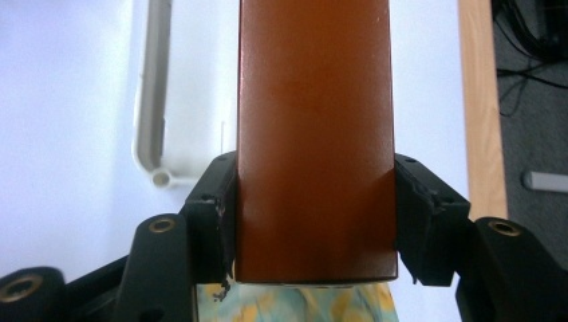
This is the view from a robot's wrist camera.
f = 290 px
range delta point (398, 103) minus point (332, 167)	10.1 inches
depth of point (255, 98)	3.2 inches
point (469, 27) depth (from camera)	15.2 inches
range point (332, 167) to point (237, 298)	9.0 inches
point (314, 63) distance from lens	3.0 inches
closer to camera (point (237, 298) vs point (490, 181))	point (237, 298)
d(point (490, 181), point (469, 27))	8.2 inches
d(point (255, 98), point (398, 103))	11.6 inches
